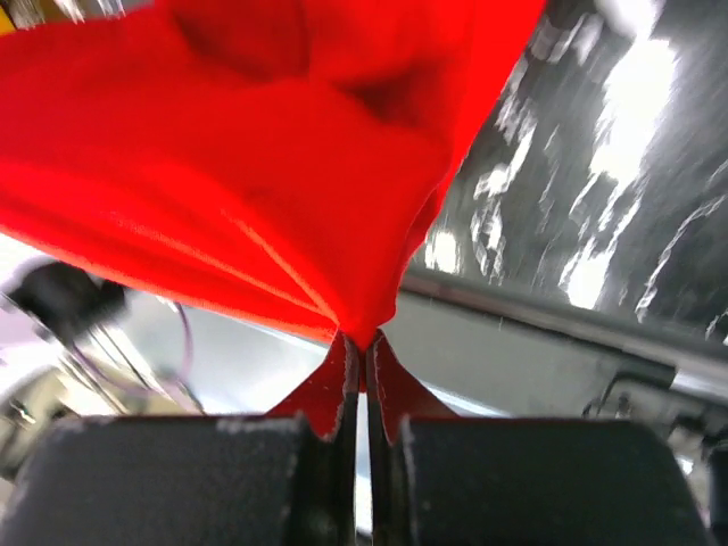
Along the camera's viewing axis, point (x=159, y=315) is 68.8 cm out.
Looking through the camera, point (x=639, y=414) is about 31.2 cm away.
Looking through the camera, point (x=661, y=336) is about 28.1 cm away.
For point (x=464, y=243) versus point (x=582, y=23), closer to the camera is point (x=582, y=23).
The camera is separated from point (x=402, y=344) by 42.0 cm.
